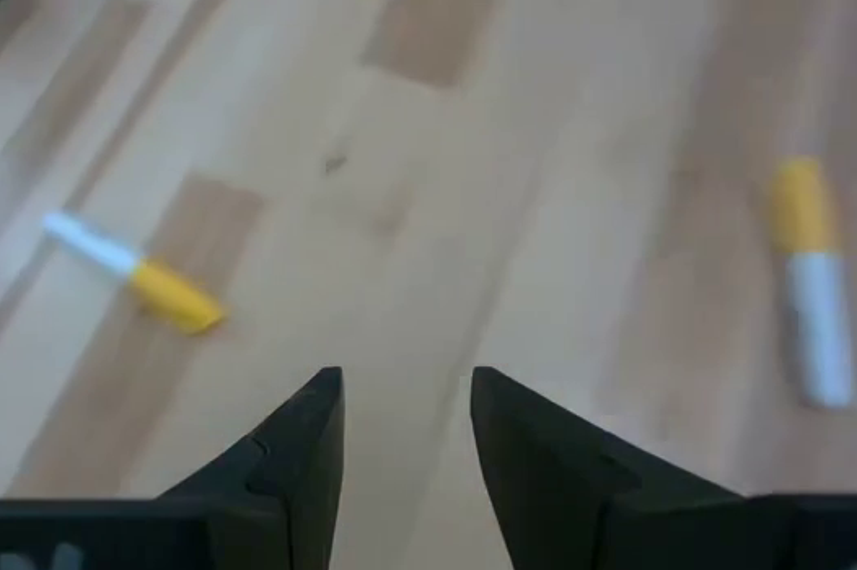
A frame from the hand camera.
The fingertips would draw even with the yellow cap at pixel (802, 204) after a forward move of 0.087 meters.
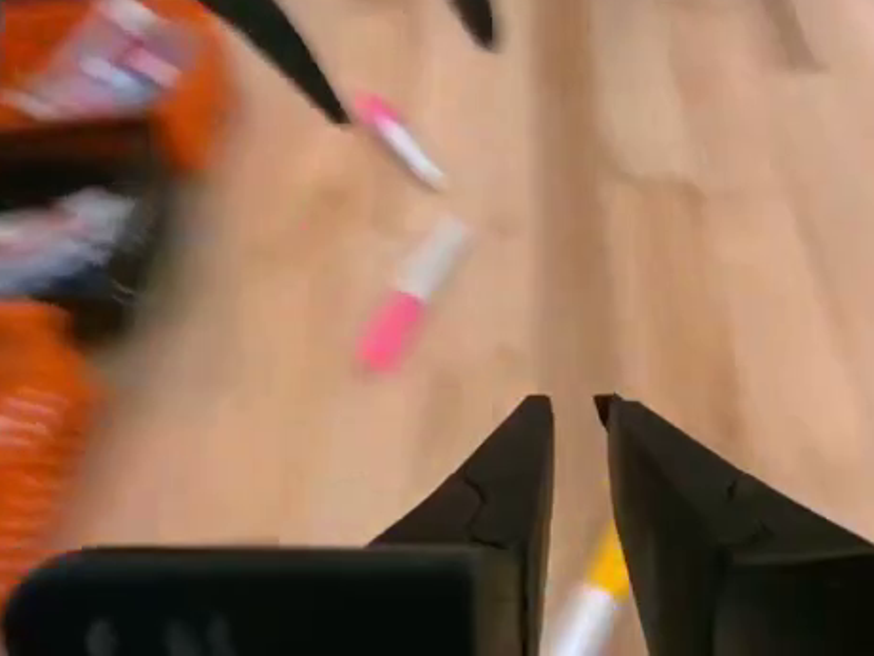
The fingertips would draw even with the yellow marker at pixel (588, 624) after a forward move of 0.062 meters.
